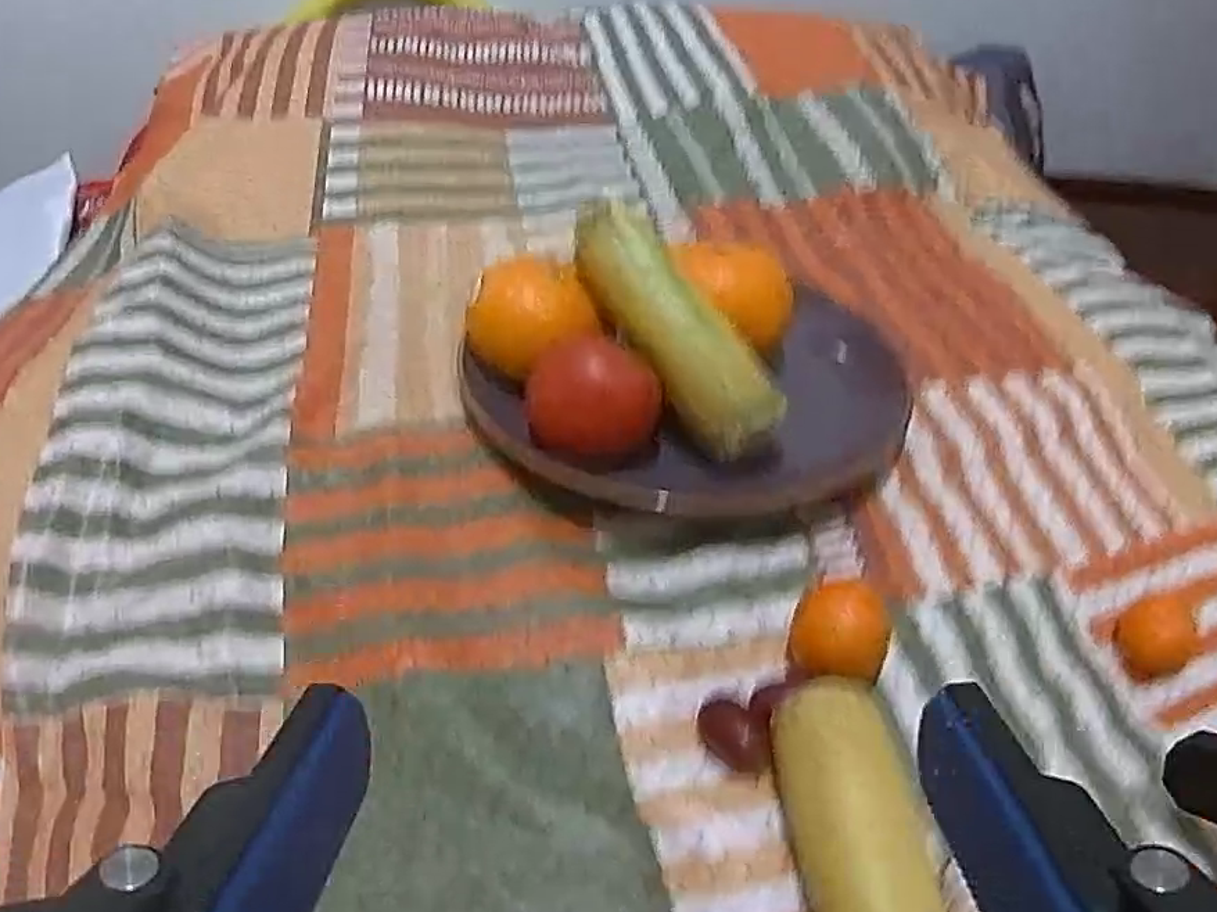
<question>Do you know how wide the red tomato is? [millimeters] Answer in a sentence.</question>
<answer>A grasp on the red tomato requires a jaw opening of about 51 millimeters.</answer>
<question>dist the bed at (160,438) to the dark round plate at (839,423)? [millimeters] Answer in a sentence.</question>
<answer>Taking depth into account, the bed and the dark round plate are 286 millimeters apart.</answer>
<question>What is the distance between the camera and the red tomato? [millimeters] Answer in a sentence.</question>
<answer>From the lens, the red tomato is about 303 millimeters away.</answer>
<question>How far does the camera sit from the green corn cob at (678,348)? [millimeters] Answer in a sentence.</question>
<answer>The picture puts the green corn cob at (678,348) at a depth of 315 millimeters.</answer>
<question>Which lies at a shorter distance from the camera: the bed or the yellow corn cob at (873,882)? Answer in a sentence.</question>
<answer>Of the bed and the yellow corn cob at (873,882), the camera is closer to the yellow corn cob.</answer>
